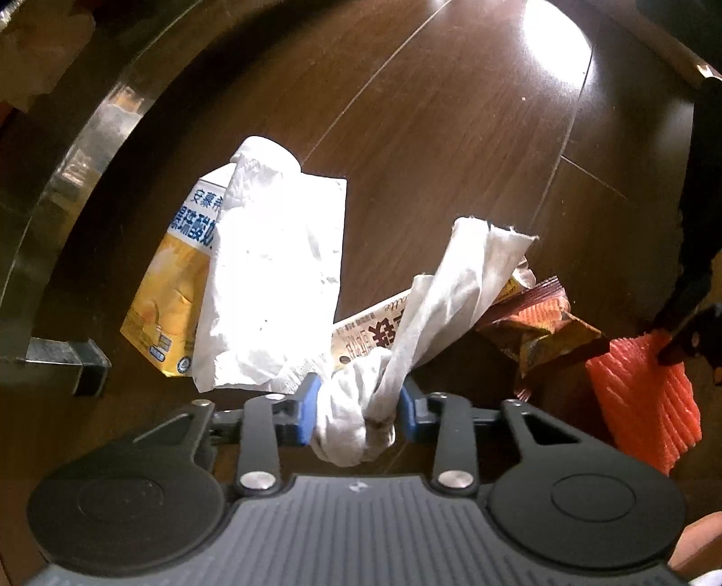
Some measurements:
Prompt: How far back from the lens is the surface at <547, 235>?
Response: ~181 millimetres

Prompt: Quick sanity check: the surface at <245, 63> more than 600 millimetres out from the camera?
Response: No

Prompt: In this picture, how far from the camera is the surface at <451, 349>?
Response: ~173 millimetres

Prompt: How far into the scene is the surface at <418, 289>, counting from the camera?
Response: ~131 millimetres

